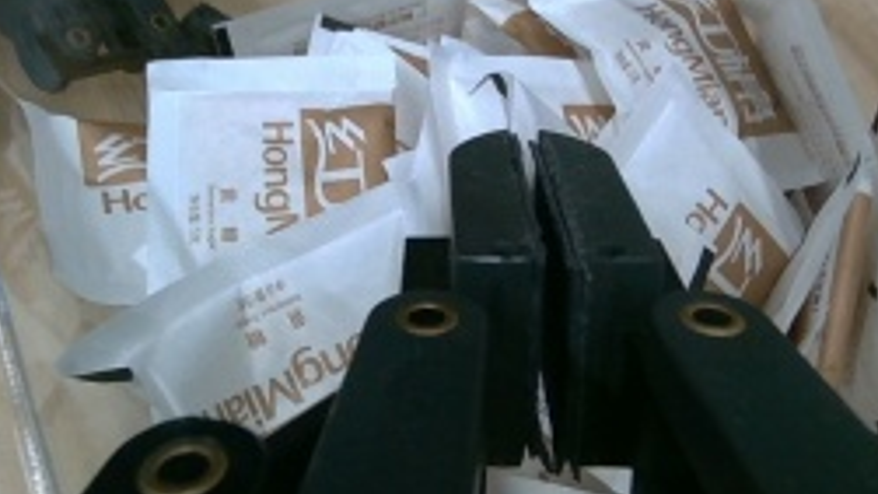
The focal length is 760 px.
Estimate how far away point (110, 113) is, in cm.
17.5
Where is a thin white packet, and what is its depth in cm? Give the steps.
Pixel: (271, 124)
Opposite edges: (148, 173), (383, 173)
Size in the image = 383 - 148 = 235 px
Physical size ≈ 4.5 cm
Depth = focal length × physical size / size in the image = 760 × 4.5 / 235 = 14.6 cm
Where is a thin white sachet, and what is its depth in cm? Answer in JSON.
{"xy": [711, 204], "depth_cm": 14.8}
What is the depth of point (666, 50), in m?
0.17
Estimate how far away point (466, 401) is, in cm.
6.0
